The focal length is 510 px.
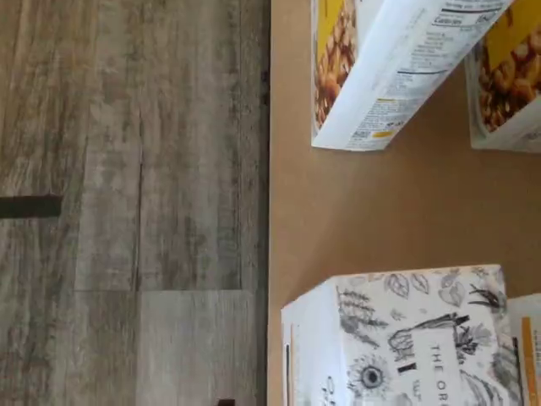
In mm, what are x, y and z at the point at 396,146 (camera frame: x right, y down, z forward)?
(93, -51, 399)

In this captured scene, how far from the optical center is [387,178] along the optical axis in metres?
0.39

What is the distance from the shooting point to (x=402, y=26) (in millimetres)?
239

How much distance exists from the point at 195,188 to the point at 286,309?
0.17 meters

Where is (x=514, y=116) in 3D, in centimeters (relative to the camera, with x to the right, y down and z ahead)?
(16.0, -6.5, 34.8)

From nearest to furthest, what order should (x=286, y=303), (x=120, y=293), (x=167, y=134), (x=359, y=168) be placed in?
(x=286, y=303), (x=359, y=168), (x=120, y=293), (x=167, y=134)

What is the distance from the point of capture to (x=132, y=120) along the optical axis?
458mm

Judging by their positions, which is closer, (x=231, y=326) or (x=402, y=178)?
(x=402, y=178)

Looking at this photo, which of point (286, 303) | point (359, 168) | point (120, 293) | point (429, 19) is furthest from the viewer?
point (120, 293)

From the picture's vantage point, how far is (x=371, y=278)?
0.605 ft

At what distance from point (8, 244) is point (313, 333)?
1.006 feet

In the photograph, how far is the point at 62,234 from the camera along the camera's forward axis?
425 millimetres

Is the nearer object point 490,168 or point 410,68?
point 410,68

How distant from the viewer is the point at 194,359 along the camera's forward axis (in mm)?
412

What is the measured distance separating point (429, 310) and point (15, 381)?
345mm

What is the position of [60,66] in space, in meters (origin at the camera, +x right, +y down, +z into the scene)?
(-0.196, -0.132, 0.464)

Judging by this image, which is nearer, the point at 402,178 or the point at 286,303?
the point at 286,303

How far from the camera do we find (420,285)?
18.4 cm

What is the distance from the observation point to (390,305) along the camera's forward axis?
0.18m

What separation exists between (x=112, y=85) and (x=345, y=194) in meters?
0.24

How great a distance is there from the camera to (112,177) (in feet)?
1.45

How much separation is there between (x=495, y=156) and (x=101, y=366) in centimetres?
35.2

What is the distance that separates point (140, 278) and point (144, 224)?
0.05 m
